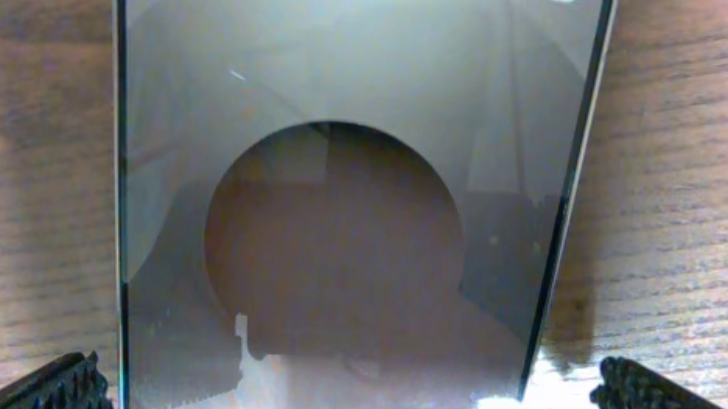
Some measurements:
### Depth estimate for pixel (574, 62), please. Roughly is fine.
8 cm

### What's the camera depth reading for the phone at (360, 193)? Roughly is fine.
9 cm

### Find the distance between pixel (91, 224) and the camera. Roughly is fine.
10 cm

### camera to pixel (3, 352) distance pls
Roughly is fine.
10 cm

